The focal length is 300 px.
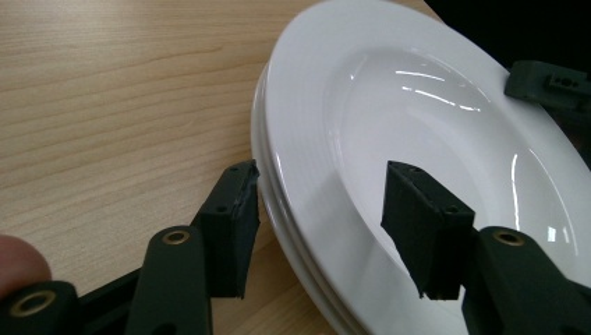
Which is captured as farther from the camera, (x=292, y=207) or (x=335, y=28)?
(x=335, y=28)

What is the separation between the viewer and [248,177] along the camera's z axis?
3.42 inches

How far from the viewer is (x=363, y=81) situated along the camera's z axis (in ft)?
0.568

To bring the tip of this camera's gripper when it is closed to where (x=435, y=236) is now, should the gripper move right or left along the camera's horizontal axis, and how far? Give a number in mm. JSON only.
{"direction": "right", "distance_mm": 22}

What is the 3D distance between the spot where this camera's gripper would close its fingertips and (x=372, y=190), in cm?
5.5

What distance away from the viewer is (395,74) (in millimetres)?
186

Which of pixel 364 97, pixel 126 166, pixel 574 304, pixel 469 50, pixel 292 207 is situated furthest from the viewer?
pixel 469 50

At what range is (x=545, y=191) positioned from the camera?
183mm

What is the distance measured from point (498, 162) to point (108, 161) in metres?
0.222

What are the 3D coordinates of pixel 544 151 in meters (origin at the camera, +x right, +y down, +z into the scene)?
(0.160, -0.010, 0.191)

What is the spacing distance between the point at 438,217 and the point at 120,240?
10.9 cm

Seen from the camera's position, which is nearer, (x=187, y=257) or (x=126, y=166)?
(x=187, y=257)

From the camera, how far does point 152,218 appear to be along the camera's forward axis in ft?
0.401

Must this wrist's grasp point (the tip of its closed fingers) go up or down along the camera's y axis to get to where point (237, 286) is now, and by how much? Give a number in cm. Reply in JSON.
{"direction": "down", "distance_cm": 2.2}

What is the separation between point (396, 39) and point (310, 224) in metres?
0.142

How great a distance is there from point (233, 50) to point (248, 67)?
0.015 m

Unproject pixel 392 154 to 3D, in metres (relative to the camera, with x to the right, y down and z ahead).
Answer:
(0.058, -0.007, 0.179)

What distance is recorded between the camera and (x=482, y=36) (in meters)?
0.397

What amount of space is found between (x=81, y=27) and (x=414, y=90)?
193mm

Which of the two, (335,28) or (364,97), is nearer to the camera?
(335,28)

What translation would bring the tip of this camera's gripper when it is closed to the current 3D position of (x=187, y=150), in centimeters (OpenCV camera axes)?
(-6.2, -1.5, 3.1)

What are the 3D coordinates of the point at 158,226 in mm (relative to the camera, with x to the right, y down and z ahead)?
(-55, 24, 121)

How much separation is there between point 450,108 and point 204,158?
163mm

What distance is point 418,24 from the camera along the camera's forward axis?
19.4 cm

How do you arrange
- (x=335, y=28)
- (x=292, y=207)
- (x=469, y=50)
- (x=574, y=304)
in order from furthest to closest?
(x=469, y=50) → (x=335, y=28) → (x=292, y=207) → (x=574, y=304)

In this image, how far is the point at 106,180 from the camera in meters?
0.122

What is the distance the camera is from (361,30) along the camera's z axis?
16.7 cm
